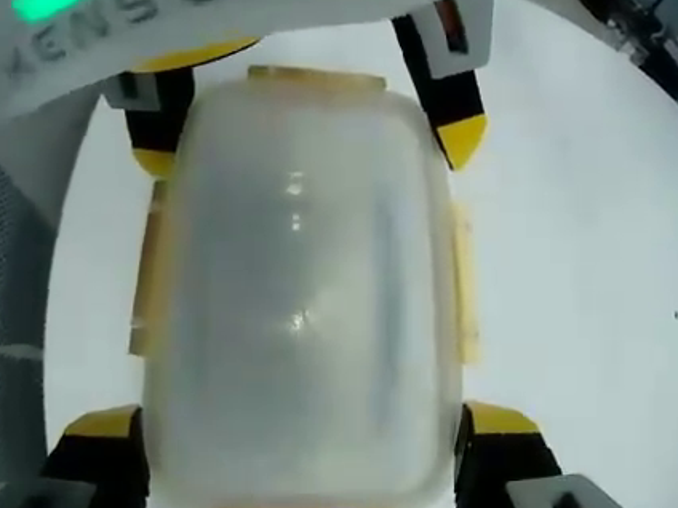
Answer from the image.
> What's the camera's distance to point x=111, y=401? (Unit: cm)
14.4 cm
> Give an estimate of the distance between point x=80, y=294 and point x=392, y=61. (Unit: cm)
28.6 cm
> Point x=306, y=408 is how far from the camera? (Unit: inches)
4.2 in
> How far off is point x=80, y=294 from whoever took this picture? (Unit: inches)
6.1 in
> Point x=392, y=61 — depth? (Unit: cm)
24.8 cm
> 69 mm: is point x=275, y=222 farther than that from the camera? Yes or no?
Yes
